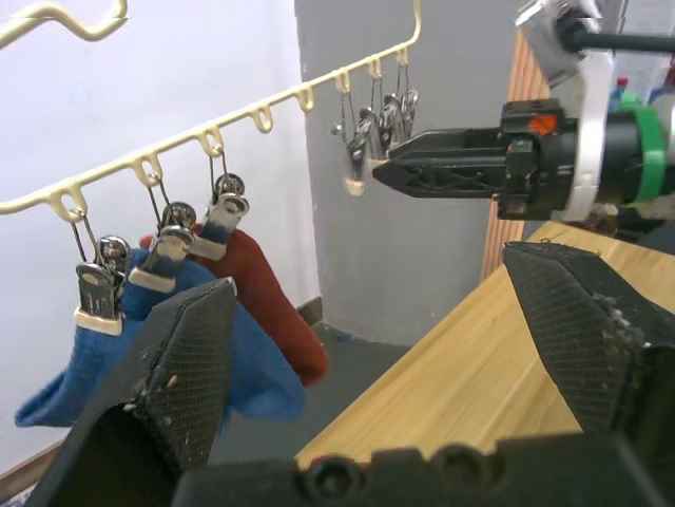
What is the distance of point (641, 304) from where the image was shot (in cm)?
6.8

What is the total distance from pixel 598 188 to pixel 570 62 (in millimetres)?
61

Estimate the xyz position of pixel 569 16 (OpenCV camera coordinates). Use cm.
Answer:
(9.7, -9.8, 17.0)

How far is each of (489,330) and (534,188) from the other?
0.274 meters

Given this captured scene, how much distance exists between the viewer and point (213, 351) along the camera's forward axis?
0.291 feet

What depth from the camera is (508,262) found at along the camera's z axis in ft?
0.348

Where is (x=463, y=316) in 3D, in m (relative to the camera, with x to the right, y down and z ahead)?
(0.143, 0.071, 0.461)

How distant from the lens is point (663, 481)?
6.1cm

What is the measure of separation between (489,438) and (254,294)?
225 millimetres

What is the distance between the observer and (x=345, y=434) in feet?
1.106

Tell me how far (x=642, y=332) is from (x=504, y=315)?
0.431 meters

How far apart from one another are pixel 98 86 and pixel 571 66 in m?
0.813

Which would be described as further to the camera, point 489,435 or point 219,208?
point 489,435

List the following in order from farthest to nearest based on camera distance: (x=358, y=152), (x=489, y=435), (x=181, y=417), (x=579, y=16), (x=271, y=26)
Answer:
(x=271, y=26), (x=489, y=435), (x=358, y=152), (x=579, y=16), (x=181, y=417)

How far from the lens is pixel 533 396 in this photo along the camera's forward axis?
1.219 feet

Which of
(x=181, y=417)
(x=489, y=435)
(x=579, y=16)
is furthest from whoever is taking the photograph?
(x=489, y=435)

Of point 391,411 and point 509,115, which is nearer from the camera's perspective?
point 509,115

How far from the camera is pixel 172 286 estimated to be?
216 millimetres

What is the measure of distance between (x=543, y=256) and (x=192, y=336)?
7.4 cm

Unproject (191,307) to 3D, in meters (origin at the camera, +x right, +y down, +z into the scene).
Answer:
(-0.029, 0.011, 0.082)

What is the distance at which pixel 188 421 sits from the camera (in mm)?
72

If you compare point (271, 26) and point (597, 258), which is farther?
point (271, 26)

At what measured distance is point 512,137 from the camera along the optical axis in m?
0.206
